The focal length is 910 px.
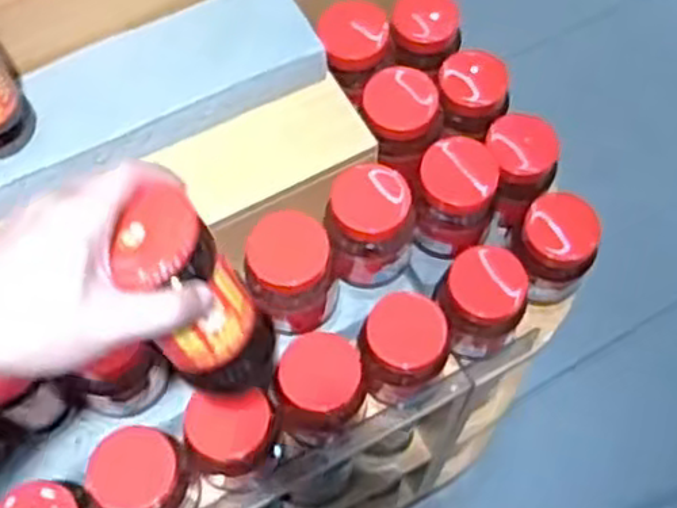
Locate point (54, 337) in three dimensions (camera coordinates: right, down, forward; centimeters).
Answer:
(-13.4, 3.9, 43.8)

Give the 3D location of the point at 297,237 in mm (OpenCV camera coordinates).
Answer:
(-37, -15, 833)

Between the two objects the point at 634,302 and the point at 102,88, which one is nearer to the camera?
the point at 102,88

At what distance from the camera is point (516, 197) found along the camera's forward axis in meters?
0.917

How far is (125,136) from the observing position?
79.8 centimetres

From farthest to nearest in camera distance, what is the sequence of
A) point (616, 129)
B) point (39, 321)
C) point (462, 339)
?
point (616, 129) → point (462, 339) → point (39, 321)

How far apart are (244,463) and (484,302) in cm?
26.3

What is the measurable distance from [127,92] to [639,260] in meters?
1.330

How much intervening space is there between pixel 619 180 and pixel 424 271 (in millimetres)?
1249

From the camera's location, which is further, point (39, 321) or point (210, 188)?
point (210, 188)

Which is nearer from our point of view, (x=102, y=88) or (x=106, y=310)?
(x=106, y=310)

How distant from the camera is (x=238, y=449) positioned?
81.5 cm

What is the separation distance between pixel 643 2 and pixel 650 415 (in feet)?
3.498

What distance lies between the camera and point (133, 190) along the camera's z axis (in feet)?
1.578

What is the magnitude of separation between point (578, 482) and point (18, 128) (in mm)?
1179

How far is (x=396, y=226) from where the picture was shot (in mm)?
841

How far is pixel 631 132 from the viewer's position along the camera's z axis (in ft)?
6.910

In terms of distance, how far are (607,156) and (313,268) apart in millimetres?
1456

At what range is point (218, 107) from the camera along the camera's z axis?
2.709ft

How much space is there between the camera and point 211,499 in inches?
34.16

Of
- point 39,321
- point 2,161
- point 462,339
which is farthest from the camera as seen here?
point 462,339

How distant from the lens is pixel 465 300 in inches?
33.95

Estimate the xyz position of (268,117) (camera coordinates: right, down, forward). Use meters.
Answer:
(-0.066, -0.130, 0.864)
